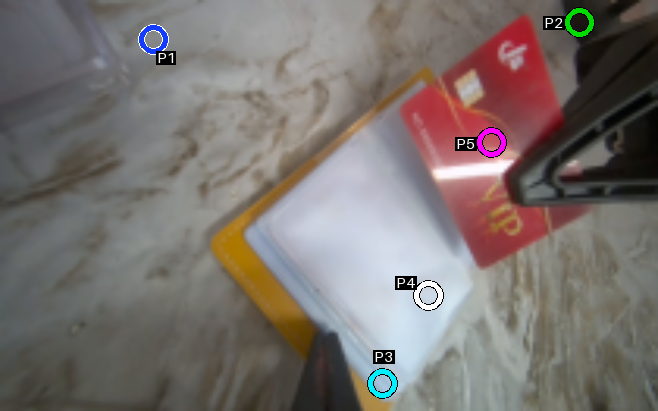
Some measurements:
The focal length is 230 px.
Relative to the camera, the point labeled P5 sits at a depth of 100 millimeters.
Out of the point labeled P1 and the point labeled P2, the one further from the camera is the point labeled P2.
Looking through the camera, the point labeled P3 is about 97 millimeters away.
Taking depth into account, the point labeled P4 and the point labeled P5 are 69 millimeters apart.
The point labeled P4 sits 110 millimeters from the camera.
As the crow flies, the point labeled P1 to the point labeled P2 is 455 millimeters.
